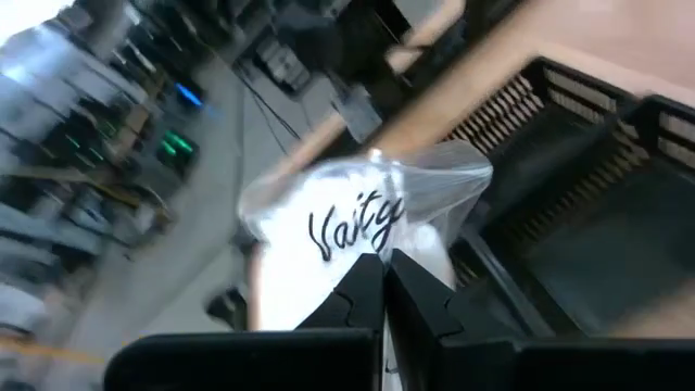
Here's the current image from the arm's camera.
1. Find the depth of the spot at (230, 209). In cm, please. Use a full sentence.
The distance between the camera and the spot at (230, 209) comes out to 306.1 cm.
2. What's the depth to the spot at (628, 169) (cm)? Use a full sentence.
The spot at (628, 169) has a depth from the camera of 26.3 cm.
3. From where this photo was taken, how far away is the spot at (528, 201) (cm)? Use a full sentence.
The spot at (528, 201) appears at a camera distance of 27.0 cm.
